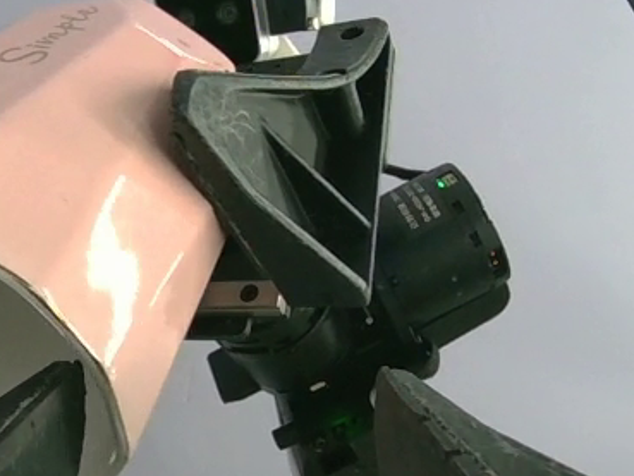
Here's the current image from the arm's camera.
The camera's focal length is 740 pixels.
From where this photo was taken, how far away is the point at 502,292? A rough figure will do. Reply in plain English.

The point at 502,292 appears at a camera distance of 33 cm.

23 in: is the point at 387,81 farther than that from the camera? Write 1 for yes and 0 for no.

0

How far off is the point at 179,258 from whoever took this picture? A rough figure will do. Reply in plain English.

In this image, the depth of the point at 179,258 is roughly 14 cm.

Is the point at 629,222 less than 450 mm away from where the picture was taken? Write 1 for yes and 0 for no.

0

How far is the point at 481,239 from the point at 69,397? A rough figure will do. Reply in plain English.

From the point at 481,239 to the point at 69,397 it is 20 cm.

